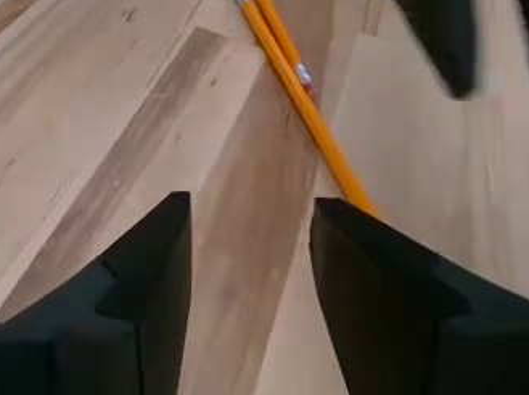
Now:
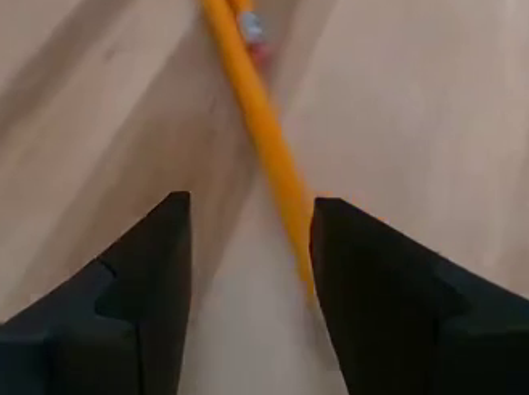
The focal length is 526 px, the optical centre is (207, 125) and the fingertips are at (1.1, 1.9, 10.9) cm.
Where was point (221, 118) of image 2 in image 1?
[292, 128]
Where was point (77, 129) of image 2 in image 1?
[206, 126]
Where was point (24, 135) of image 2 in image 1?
[172, 127]
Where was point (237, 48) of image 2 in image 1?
[297, 87]
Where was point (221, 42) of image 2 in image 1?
[285, 82]
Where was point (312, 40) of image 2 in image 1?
[338, 87]
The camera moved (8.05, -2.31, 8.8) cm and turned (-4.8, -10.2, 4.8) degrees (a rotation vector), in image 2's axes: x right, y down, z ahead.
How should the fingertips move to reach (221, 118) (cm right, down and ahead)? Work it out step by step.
Same point in image 1: (292, 128)
Lens distortion: small
Without the rotation = (292, 128) rotated by (4.8, 10.2, -4.8) degrees = (391, 71)
Parallax in x = 391 - 221 = 170 px
Pixels from centre = 391 - 207 = 184 px
Depth = (focal length * move right - pixels from centre * move ahead) / parallax = (526 * 8.05 - 184 * 8.8) / 170 = (4234.3 - 1619.2) / 170 = 2615.1 / 170 = 15.4 cm
Right of the camera = (x - centre x) * depth / focal length = (221 - 207) * 15.4 / 526 = 0.4 cm
Down from the camera = (y - centre y) * depth / focal length = (118 - 125) * 15.4 / 526 = -0.2 cm
From the fingertips = (right, down, depth) - fingertips = (0.4, -0.2, 15.4) - (1.1, 1.9, 10.9) = (-0.7, -2.1, 4.5) cm
Would the fingertips close on that exact spot? no
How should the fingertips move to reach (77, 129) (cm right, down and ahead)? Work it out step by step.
Same point in image 1: (206, 126)
Lens distortion: small
Without the rotation = (206, 126) rotated by (4.8, 10.2, -4.8) degrees = (299, 78)
Parallax in x = 299 - 77 = 222 px
Pixels from centre = 299 - 207 = 92 px
Depth = (focal length * move right - pixels from centre * move ahead) / parallax = (526 * 8.05 - 92 * 8.8) / 222 = (4234.3 - 809.6) / 222 = 3424.7 / 222 = 15.4 cm
Right of the camera = (x - centre x) * depth / focal length = (77 - 207) * 15.4 / 526 = -3.8 cm
Down from the camera = (y - centre y) * depth / focal length = (129 - 125) * 15.4 / 526 = 0.1 cm
From the fingertips = (right, down, depth) - fingertips = (-3.8, 0.1, 15.4) - (1.1, 1.9, 10.9) = (-4.9, -1.8, 4.5) cm
Would the fingertips close on that exact spot? no
